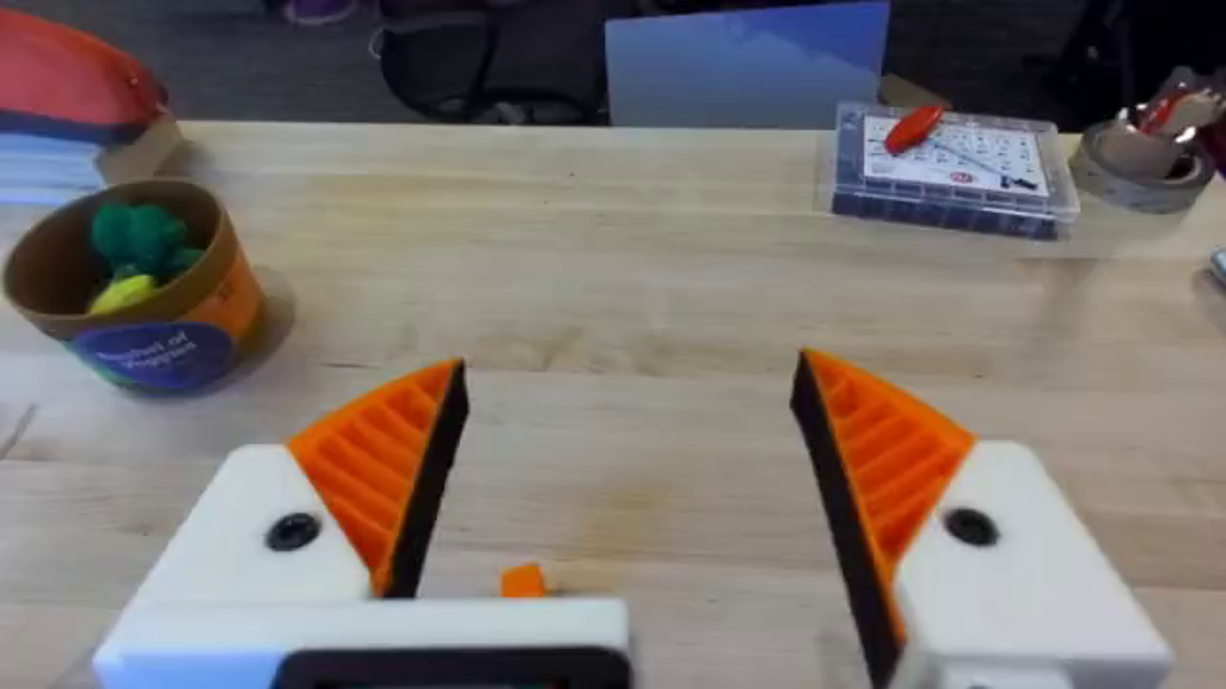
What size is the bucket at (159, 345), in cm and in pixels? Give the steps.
True span: about 15.5 cm
Edges: (91, 196), (175, 391)
Span in the image = sqrt((175 - 91)^2 + (391 - 196)^2) = 212 px
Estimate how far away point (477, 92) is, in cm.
148.5
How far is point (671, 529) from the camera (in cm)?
42.9
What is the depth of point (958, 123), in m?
0.636
